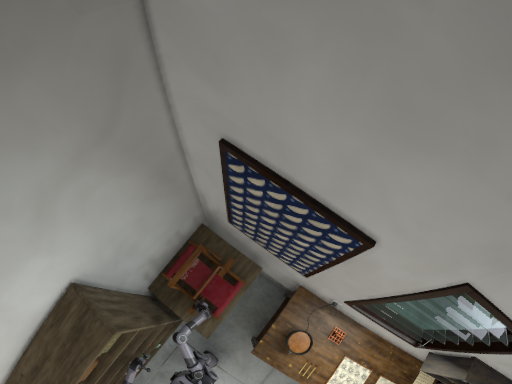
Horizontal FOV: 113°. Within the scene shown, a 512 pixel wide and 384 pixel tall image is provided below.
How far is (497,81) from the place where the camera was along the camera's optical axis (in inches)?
10.08

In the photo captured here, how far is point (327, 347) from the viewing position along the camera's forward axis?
1881 mm

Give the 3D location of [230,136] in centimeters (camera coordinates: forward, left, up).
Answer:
(95.1, 9.5, 20.7)

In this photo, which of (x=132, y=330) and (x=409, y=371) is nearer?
(x=132, y=330)

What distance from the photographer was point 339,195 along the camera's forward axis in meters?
0.799

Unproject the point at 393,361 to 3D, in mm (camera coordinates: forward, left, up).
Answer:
(1813, -1271, -1566)

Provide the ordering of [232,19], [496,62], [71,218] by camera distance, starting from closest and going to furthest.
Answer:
[496,62] < [232,19] < [71,218]

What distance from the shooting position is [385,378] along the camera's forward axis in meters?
1.729

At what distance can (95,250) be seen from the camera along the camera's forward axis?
1.152 meters

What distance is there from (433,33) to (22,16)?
2.748 feet

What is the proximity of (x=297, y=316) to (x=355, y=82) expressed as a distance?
1988 mm

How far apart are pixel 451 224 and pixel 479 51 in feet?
1.499

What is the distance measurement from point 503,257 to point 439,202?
28.1 cm

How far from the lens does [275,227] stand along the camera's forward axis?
132.3cm

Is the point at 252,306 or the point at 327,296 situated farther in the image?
the point at 252,306

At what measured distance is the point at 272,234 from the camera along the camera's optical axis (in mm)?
1446

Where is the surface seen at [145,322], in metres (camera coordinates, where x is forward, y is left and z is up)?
(1.453, 0.724, -0.855)

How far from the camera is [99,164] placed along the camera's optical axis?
2.922 ft

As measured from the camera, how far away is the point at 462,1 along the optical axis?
8.34 inches

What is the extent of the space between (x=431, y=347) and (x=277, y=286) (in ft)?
5.969

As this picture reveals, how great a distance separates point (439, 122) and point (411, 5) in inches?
8.78

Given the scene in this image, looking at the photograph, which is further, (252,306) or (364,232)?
(252,306)

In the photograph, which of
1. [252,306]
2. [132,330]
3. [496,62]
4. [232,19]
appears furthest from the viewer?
[252,306]
